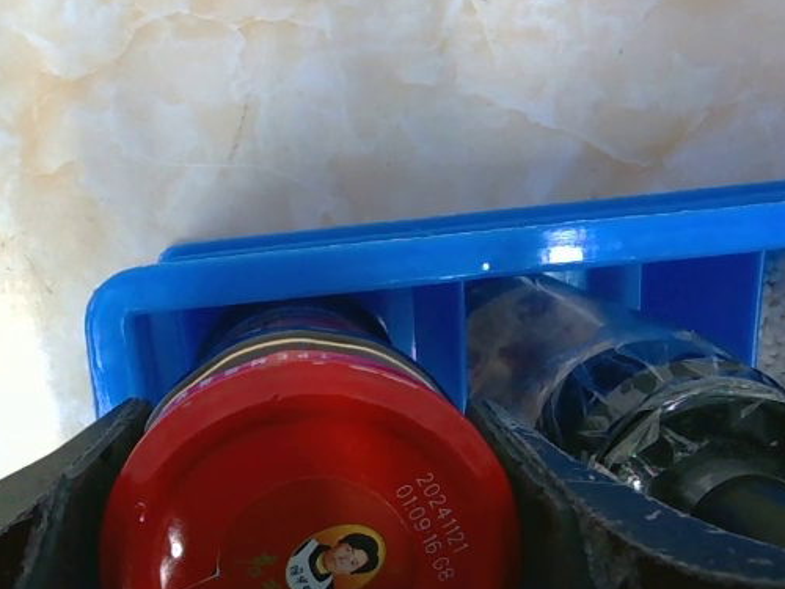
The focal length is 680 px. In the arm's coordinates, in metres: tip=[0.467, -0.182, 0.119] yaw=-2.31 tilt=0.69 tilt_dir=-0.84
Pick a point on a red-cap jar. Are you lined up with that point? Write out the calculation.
Red-cap jar: at (310, 534)
Where the gripper would land if lowered vertically: (309, 418)
Offset right in the image ≈ -0.004 m
Offset up in the image ≈ -0.003 m
Image right, in the arm's axes = (cos(yaw), sin(yaw)) = (cos(-2.31), sin(-2.31)) = (-0.674, -0.739)
Image up, in the arm's axes = (-sin(yaw), cos(yaw)) = (0.739, -0.674)
Move = offset right × image right + offset up × image up = -0.004 × (-0.674, -0.739) + (-0.003) × (0.739, -0.674) = (0.000, 0.005) m
New position = tip + move = (0.467, -0.182) + (0.000, 0.005) = (0.467, -0.177) m
Length of the move = √(0.000² + 0.005²) = 0.005 m
Lined up (within 0.02 m)? 0.005 < 0.02, so yes
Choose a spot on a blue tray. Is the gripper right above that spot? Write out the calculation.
Blue tray: at (666, 250)
Where the gripper would land if lowered vertically: (309, 418)
Offset right in the image ≈ 0.082 m
Offset up in the image ≈ 0.037 m
Image right, in the arm's axes = (cos(yaw), sin(yaw)) = (cos(-2.31), sin(-2.31)) = (-0.674, -0.739)
Image up, in the arm's axes = (-sin(yaw), cos(yaw)) = (0.739, -0.674)
Move = offset right × image right + offset up × image up = 0.082 × (-0.674, -0.739) + 0.037 × (0.739, -0.674) = (-0.028, -0.086) m
New position = tip + move = (0.467, -0.182) + (-0.028, -0.086) = (0.439, -0.268) m
Length of the move = √((-0.028)² + (-0.086)²) = 0.090 m
Lined up (within 0.02 m)? 0.090 ≥ 0.02, so no
